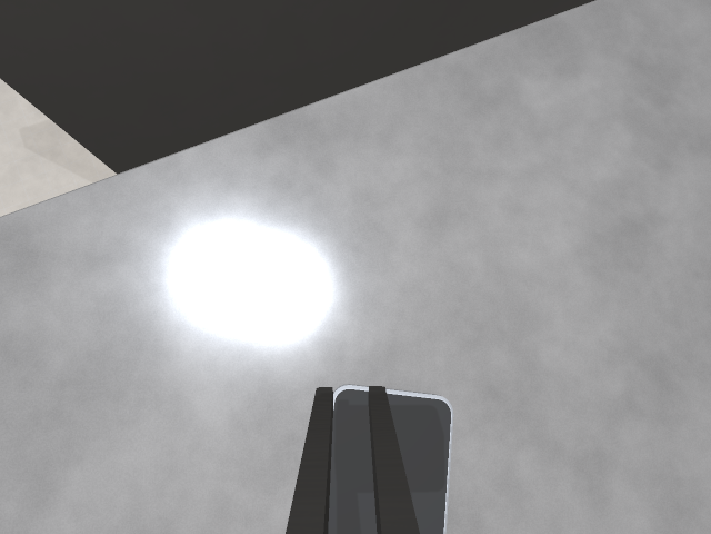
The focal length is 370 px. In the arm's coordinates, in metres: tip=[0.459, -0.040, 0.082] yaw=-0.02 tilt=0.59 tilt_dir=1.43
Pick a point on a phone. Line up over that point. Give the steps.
Phone: pixel (419, 453)
Going straight down, the gripper lands at: (339, 375)
Offset right in the image ≈ 0.043 m
Offset up in the image ≈ -0.041 m
Image right, in the arm's axes = (cos(yaw), sin(yaw)) = (cos(-0.02), sin(-0.02)) = (1.000, -0.020)
Image up, in the arm's axes = (-sin(yaw), cos(yaw)) = (0.020, 1.000)
Move = offset right × image right + offset up × image up = 0.043 × (1.000, -0.020) + (-0.041) × (0.020, 1.000) = (0.042, -0.042) m
Target = tip + move = (0.459, -0.040) + (0.042, -0.042) = (0.501, -0.082) m
Length of the move = √(0.042² + (-0.042)²) = 0.059 m
Lined up before moving (within 0.02 m)? 0.059 ≥ 0.02, so no
